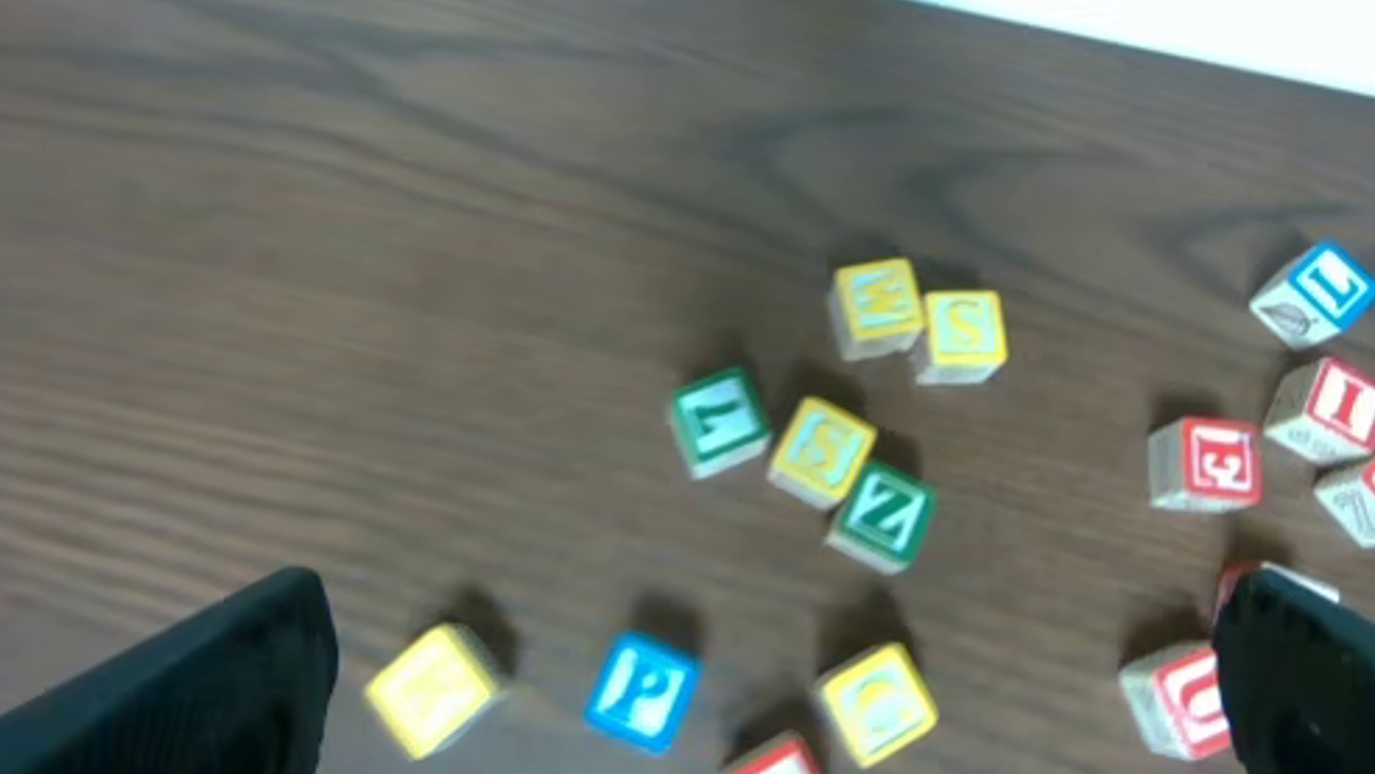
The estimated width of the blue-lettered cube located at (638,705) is 3.1 centimeters.
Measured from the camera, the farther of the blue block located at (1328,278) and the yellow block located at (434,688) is the blue block.
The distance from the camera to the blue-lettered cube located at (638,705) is 30.3 centimeters.
